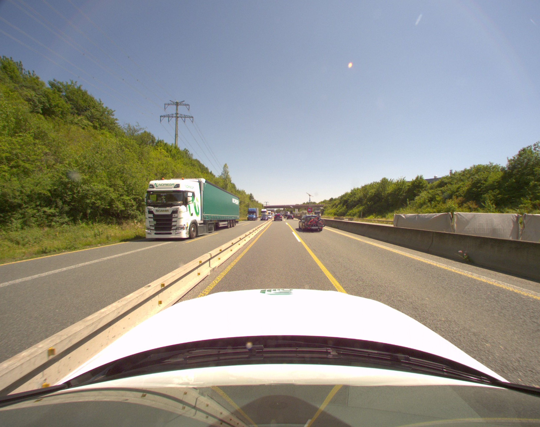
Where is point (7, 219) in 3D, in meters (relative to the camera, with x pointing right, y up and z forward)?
(-12.74, -0.36, 9.66)

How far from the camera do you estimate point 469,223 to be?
10.8 metres

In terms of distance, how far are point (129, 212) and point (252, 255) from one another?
14.8m

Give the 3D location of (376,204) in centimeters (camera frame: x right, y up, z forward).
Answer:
(3357, 256, 6589)

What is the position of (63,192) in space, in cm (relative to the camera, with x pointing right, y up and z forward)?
(-1247, 117, 1197)

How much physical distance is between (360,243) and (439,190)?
45.9m

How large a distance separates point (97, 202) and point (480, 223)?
2326 centimetres

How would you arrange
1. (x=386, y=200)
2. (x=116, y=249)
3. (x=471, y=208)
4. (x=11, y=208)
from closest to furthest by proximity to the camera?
(x=116, y=249), (x=11, y=208), (x=471, y=208), (x=386, y=200)

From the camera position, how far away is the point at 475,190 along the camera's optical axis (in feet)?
107

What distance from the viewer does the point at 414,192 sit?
53.6m

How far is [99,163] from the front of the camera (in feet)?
44.6

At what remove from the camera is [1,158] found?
966 cm

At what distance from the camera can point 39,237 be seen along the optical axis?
31.9 ft

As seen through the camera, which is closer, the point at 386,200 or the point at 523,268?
the point at 523,268

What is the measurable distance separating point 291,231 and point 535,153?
3526cm

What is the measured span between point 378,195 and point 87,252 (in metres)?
72.6

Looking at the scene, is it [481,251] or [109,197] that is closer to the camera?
[481,251]

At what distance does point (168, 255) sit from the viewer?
7.58m

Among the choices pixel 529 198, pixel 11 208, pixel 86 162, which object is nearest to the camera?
pixel 11 208

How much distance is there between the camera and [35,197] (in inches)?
431

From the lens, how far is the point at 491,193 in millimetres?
30395

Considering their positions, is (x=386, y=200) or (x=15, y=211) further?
(x=386, y=200)

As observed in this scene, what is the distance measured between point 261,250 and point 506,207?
121 feet
